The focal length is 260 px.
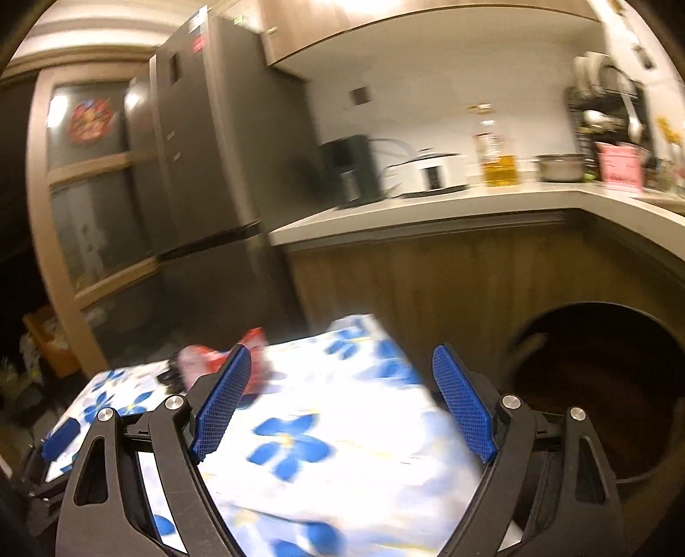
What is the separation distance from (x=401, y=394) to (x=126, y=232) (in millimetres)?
1452

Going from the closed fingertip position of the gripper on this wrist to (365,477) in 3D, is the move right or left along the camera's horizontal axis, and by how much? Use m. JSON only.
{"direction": "right", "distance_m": 0.021}

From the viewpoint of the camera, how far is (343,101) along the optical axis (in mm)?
1126

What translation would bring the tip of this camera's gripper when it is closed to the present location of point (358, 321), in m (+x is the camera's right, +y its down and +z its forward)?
(0.031, 0.038, 0.348)

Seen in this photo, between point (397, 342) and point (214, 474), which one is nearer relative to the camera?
point (214, 474)

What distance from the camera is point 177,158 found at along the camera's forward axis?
77.6 centimetres

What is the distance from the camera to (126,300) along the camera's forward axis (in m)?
0.987

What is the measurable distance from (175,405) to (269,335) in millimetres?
893

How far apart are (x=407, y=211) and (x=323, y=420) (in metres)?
0.580

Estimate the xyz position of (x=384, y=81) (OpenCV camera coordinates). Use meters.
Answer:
(0.213, -0.973, 1.012)

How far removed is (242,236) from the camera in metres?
0.797

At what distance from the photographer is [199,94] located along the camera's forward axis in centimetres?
63.8

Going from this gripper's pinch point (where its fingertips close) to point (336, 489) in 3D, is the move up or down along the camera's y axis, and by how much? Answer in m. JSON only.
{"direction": "down", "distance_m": 0.149}

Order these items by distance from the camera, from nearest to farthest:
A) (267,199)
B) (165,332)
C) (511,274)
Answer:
(511,274) < (267,199) < (165,332)

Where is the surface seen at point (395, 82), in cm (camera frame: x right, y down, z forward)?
(26.4, -95.7, 99.4)

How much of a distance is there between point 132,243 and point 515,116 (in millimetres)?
1997

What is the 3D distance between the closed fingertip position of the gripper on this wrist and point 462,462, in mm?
173

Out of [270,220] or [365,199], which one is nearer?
[270,220]

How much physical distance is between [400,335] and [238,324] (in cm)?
60.9

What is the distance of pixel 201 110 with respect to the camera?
66.1 centimetres

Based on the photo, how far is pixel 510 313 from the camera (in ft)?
2.252

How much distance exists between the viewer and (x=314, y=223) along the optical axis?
2.678 feet

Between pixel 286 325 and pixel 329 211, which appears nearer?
pixel 286 325

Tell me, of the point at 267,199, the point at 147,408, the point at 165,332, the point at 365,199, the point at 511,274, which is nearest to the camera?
the point at 147,408

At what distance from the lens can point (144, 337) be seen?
1.068 m

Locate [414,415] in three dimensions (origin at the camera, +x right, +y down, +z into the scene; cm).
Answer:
(7.9, 14.6, 25.1)

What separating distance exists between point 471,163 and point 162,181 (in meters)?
1.356
